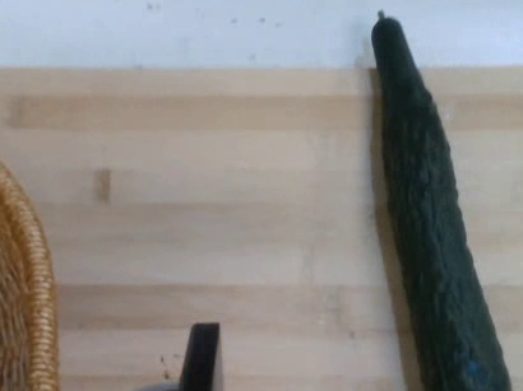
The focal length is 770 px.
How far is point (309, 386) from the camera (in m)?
0.384
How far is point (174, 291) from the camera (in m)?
0.408
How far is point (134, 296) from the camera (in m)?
0.407
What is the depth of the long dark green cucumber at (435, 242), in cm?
38.5
